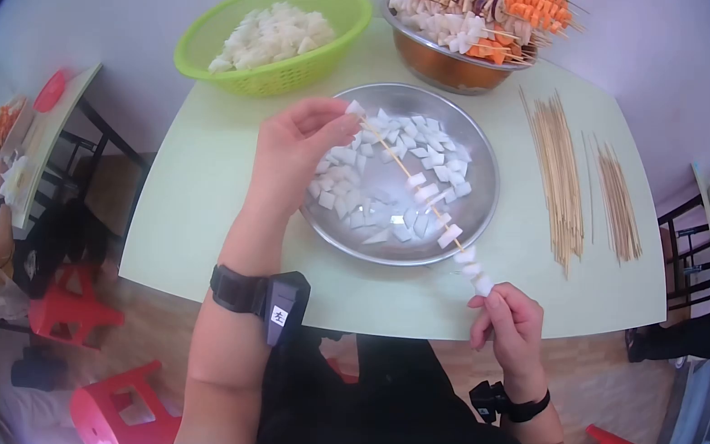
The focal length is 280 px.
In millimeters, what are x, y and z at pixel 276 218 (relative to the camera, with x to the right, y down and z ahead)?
(-67, -3, 234)

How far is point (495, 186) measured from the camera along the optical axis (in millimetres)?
297

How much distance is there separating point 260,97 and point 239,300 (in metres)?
0.28

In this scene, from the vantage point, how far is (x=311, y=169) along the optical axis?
23.8cm

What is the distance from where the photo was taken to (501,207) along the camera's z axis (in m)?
0.34

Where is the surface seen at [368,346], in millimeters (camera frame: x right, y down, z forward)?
(26, 247, 517)

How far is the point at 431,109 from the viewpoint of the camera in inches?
13.95

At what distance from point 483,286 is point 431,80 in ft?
1.04

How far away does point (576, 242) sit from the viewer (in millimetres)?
316

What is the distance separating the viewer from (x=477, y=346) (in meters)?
0.25

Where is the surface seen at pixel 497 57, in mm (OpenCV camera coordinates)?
(178, -209, 272)

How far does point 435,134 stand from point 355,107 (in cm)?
15.5

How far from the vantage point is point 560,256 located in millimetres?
309

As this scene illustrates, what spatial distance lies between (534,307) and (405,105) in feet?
0.98

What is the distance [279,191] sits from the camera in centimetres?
22.3

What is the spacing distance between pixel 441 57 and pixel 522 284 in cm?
33.0

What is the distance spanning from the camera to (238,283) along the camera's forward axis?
0.736 ft

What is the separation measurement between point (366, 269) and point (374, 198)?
0.282ft
